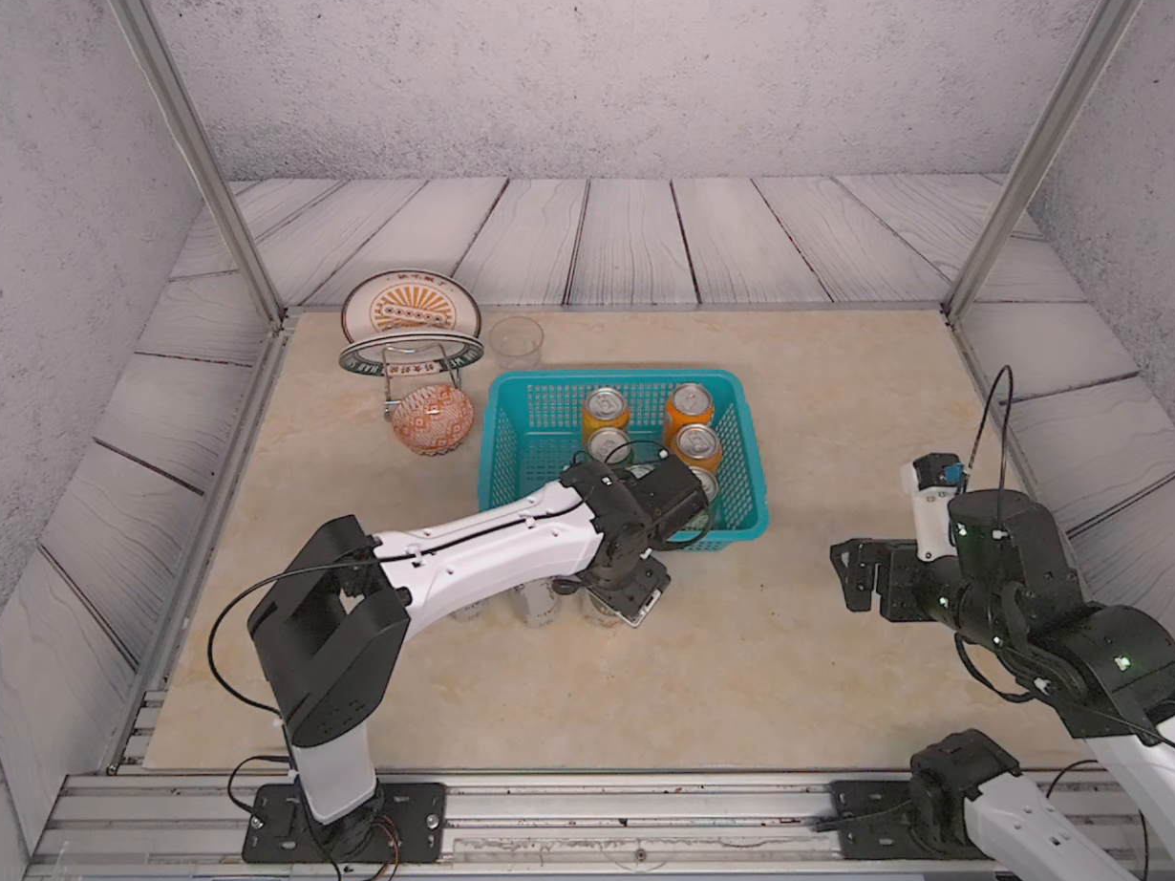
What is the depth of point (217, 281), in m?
1.106
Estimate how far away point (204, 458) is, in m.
1.064
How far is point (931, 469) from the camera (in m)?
0.632
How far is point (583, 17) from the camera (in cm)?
90.4
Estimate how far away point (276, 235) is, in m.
1.158
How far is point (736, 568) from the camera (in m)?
0.932
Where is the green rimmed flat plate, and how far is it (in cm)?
(403, 354), 100.7 cm
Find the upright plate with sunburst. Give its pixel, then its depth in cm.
(395, 300), 103.1 cm
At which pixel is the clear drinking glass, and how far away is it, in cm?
(517, 340), 113.5 cm
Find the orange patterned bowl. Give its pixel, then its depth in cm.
(433, 420), 107.7 cm
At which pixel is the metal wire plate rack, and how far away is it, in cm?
(384, 362), 102.7 cm
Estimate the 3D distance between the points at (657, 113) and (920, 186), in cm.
42.7
